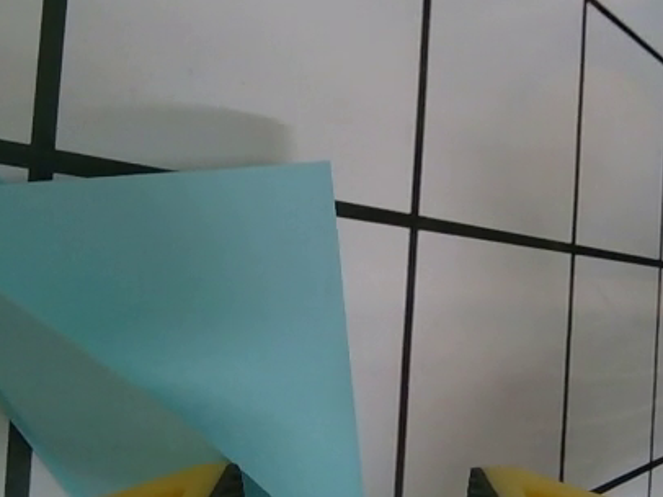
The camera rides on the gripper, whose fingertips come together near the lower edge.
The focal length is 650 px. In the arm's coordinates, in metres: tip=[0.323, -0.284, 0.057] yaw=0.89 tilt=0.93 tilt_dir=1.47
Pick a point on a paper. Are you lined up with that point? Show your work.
Paper: at (154, 304)
Going straight down, the gripper lands at: (190, 439)
Error right in the picture ≈ -0.005 m
Error up in the picture ≈ 0.025 m
Picture right, in the arm's axes = (cos(yaw), sin(yaw)) = (cos(0.89), sin(0.89)) = (0.629, 0.777)
Picture up, in the arm's axes = (-sin(yaw), cos(yaw)) = (-0.777, 0.629)
Move = error right * picture right + error up * picture up = -0.005 * (0.629, 0.777) + 0.025 * (-0.777, 0.629) = (-0.023, 0.012) m
Goal = tip + move = (0.323, -0.284) + (-0.023, 0.012) = (0.300, -0.272) m
Distance to move = sqrt((-0.023)^2 + 0.012^2) = 0.026 m
Lined up (within 0.02 m)? 0.026 >= 0.02, so no
